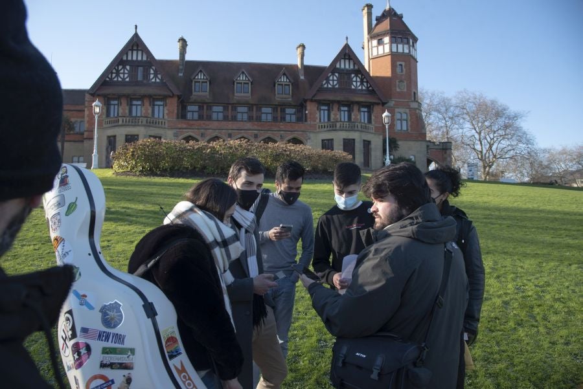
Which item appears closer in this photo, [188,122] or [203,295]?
[203,295]

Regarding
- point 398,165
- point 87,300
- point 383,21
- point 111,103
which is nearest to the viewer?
point 87,300

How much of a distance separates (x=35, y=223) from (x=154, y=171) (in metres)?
11.1

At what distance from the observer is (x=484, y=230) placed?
40.8ft

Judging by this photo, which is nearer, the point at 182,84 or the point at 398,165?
the point at 398,165

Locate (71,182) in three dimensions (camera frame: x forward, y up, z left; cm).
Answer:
(231, 6, 115)

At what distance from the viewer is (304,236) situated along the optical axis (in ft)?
15.5

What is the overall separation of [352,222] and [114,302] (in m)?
2.58

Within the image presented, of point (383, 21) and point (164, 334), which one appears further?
point (383, 21)

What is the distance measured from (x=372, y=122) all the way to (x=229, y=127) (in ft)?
43.2

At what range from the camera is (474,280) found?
12.2ft

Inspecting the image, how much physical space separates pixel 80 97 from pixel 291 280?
54.3 m

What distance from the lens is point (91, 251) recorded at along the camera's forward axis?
2.19 meters

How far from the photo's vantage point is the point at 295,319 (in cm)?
603

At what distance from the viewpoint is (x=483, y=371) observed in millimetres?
4664

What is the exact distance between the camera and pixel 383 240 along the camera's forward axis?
237 cm

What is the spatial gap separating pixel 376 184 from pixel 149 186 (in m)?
15.3

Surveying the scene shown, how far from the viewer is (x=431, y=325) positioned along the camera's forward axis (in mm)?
2279

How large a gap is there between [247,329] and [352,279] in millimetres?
1119

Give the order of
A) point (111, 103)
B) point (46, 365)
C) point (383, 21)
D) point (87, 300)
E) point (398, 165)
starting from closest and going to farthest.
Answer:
1. point (87, 300)
2. point (398, 165)
3. point (46, 365)
4. point (111, 103)
5. point (383, 21)

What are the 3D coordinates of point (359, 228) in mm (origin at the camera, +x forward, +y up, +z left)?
(4152, -324, -638)

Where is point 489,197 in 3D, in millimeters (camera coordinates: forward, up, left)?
(20328, -150, -9135)

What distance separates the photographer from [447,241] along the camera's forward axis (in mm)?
2369
